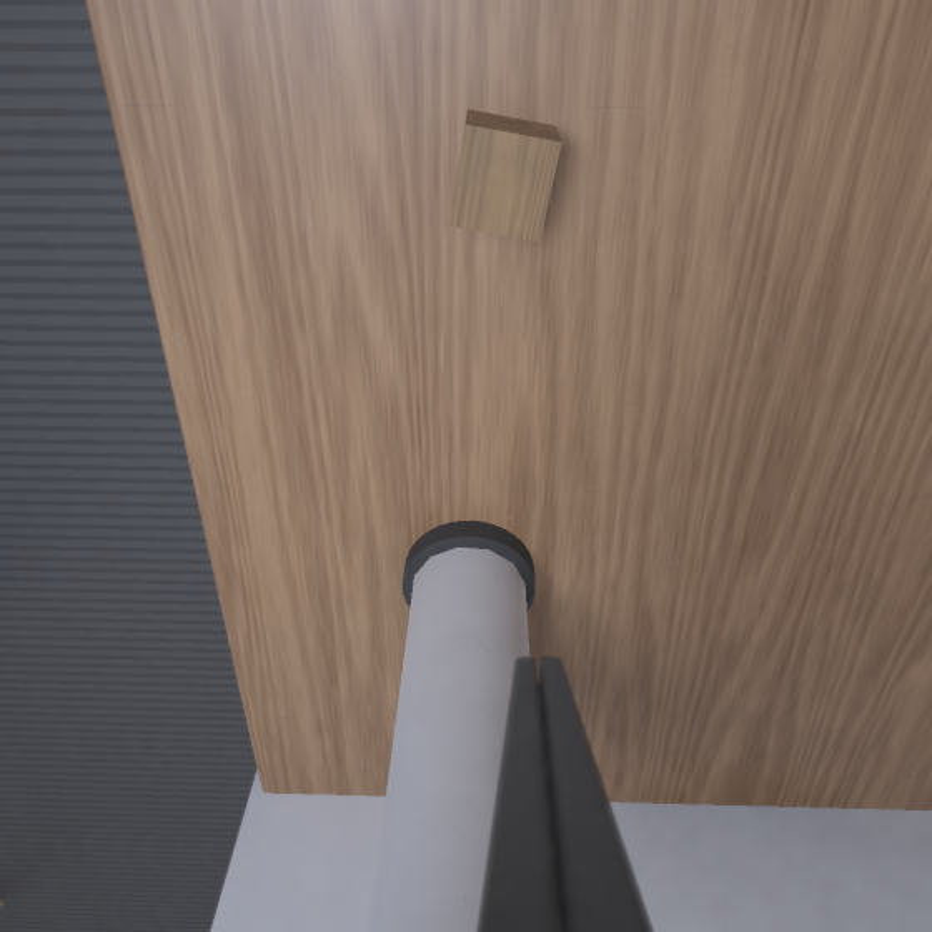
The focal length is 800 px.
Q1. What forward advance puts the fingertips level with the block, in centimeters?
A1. 29.6 cm

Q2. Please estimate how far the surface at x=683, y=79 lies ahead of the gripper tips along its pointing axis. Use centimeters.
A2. 33.5 cm

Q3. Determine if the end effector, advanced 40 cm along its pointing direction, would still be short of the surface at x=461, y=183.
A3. no

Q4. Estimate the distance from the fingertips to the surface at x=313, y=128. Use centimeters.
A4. 35.1 cm

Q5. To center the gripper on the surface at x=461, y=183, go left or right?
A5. left

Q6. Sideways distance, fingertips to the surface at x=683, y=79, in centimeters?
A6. right 9.3 cm

